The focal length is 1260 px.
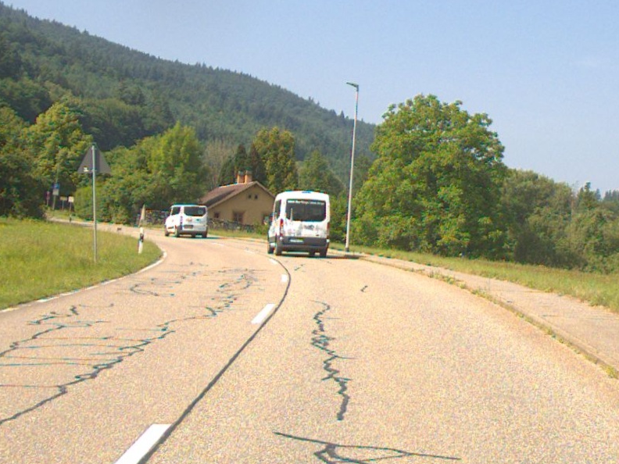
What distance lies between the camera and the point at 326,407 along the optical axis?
32.0ft

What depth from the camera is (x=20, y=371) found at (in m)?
11.9

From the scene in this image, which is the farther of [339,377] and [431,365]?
[431,365]

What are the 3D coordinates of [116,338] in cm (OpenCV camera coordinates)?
(-225, 118, 1501)

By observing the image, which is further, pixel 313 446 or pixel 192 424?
pixel 192 424

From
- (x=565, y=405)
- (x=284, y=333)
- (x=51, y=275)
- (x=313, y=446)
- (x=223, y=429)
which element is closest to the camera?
(x=313, y=446)

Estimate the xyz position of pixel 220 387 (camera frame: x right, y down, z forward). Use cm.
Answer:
(-76, 127, 1089)

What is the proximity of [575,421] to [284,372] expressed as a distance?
3422 millimetres

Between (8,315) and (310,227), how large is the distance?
31.2 meters

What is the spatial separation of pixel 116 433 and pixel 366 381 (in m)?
3.22

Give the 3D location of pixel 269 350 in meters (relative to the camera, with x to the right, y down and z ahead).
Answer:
(-0.43, 1.22, 13.70)

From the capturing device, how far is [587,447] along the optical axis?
8244mm

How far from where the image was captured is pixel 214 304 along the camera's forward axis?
21.0 metres

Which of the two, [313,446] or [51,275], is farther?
[51,275]

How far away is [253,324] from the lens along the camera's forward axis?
55.5 feet

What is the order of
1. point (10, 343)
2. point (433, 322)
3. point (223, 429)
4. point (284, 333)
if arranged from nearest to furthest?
point (223, 429), point (10, 343), point (284, 333), point (433, 322)

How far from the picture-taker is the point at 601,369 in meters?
12.2

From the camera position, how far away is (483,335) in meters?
15.6

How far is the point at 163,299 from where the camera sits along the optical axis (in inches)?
859

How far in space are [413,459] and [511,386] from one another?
3490mm

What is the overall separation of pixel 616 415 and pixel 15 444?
434cm

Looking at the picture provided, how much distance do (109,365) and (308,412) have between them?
3.37 meters

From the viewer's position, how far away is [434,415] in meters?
9.43
